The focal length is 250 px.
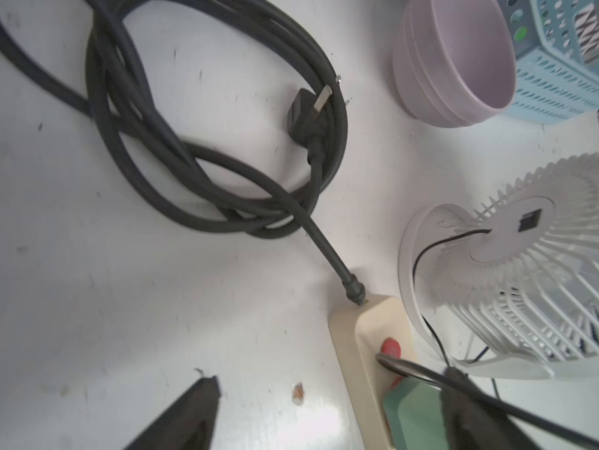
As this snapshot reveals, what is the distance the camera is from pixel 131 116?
129mm

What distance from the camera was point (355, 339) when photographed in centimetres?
15.5

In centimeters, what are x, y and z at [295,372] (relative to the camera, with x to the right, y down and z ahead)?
(-0.3, 9.0, 16.1)

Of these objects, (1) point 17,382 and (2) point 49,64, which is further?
(2) point 49,64

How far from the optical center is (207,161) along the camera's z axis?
0.147 m

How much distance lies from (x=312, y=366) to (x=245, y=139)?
149mm

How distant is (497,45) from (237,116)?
0.257 metres

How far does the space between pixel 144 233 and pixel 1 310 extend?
2.39 inches

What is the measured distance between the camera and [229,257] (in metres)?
0.153

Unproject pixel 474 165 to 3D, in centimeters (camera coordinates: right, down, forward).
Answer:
(21.4, -6.8, 31.3)

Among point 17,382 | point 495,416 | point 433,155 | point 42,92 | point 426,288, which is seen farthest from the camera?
point 433,155

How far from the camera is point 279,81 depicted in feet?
0.626

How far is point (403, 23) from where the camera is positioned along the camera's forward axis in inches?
8.62

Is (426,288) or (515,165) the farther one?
(515,165)

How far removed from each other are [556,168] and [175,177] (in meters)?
0.260

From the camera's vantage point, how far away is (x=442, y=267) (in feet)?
0.706

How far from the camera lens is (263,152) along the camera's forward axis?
0.175 m

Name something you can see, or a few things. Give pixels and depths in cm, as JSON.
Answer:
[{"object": "white desk fan", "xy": [549, 273], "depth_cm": 14.3}]
